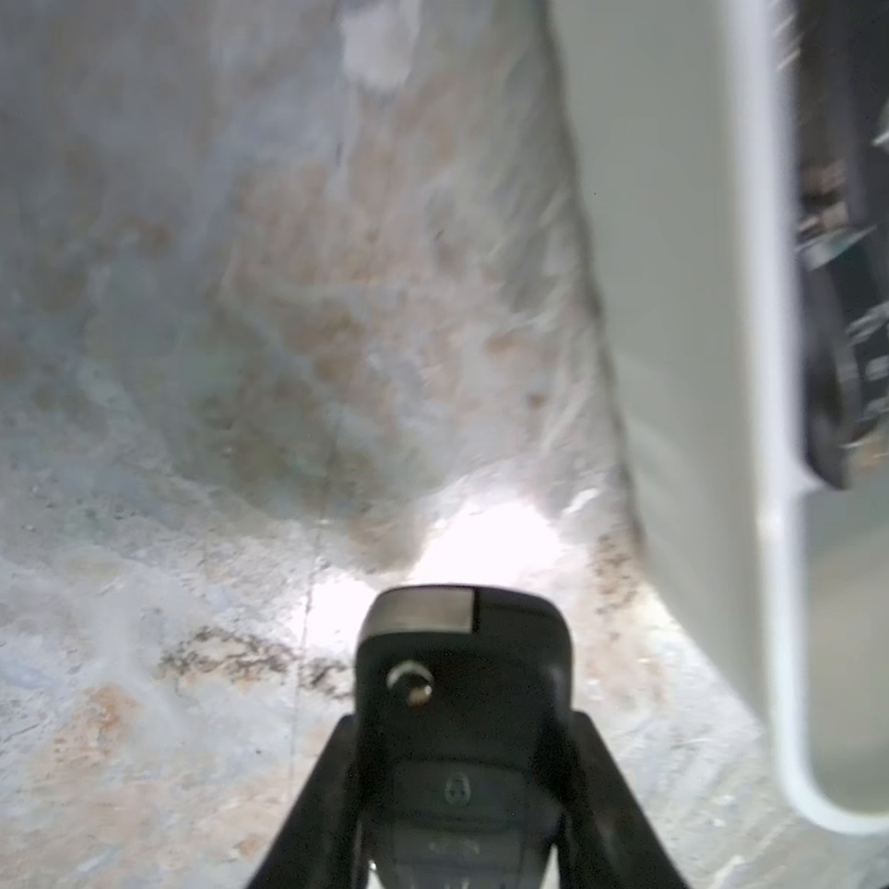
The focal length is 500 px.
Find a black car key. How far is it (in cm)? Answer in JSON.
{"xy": [464, 653], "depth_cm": 7.1}
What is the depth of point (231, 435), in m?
0.110
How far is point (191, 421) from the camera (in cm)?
10.8
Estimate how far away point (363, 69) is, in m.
0.094
